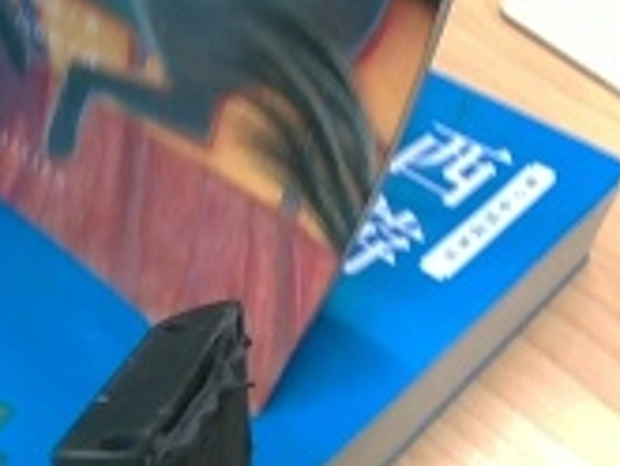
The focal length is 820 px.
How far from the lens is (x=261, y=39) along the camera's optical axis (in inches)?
5.41

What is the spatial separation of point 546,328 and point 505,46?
0.440 feet

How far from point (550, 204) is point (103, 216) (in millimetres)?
102

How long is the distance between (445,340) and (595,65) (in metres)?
0.172

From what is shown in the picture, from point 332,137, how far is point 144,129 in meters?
0.045

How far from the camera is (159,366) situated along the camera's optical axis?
83 mm

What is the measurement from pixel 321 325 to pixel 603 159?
3.48 inches

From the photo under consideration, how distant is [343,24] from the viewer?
12.6 centimetres

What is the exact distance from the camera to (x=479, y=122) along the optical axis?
8.45 inches

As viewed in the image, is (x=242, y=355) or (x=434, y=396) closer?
(x=242, y=355)

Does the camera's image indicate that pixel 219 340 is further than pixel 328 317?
No

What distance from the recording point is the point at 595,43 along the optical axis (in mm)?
306

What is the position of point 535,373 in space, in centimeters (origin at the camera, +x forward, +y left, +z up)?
(20.3, -5.8, -3.6)

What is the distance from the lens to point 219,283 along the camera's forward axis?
6.35 inches

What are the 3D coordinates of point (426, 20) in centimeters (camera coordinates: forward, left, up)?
(11.7, -1.7, 3.0)

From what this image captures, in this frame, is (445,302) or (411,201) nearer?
(445,302)

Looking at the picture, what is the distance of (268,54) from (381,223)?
0.202 ft

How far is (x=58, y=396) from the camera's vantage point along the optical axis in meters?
0.160

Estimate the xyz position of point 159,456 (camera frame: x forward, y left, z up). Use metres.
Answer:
(0.069, 0.012, -0.019)

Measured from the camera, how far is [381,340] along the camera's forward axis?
165mm

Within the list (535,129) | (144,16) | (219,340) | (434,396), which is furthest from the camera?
(535,129)

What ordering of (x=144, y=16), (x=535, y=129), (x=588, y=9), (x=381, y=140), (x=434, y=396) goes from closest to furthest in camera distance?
(x=381, y=140), (x=144, y=16), (x=434, y=396), (x=535, y=129), (x=588, y=9)

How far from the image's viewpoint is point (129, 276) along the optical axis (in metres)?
0.177
